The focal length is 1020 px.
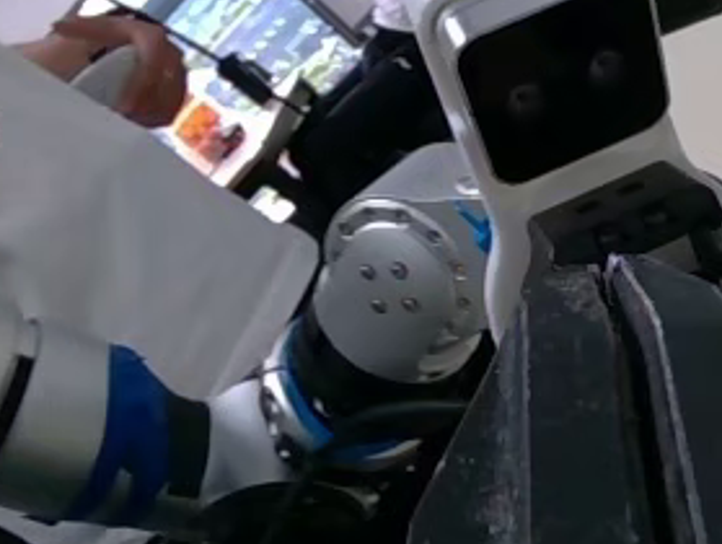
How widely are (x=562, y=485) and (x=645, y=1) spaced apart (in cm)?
14.1

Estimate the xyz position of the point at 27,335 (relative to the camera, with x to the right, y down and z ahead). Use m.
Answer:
(-0.112, 0.021, 0.366)

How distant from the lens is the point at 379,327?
1.080 ft

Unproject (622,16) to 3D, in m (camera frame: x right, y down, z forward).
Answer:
(0.049, -0.048, 0.183)

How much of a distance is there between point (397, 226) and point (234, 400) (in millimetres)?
127

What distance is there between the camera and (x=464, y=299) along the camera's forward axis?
0.32 meters

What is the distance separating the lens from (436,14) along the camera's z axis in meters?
0.18

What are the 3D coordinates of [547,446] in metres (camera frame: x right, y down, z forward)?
(0.012, 0.011, 0.065)

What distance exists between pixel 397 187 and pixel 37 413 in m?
0.14

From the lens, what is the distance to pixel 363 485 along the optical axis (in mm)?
396

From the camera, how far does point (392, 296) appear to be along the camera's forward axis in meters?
0.32

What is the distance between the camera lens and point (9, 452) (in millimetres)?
350

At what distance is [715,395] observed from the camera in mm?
67

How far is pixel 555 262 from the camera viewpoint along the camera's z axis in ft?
0.64

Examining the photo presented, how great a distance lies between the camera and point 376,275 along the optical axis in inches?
12.68
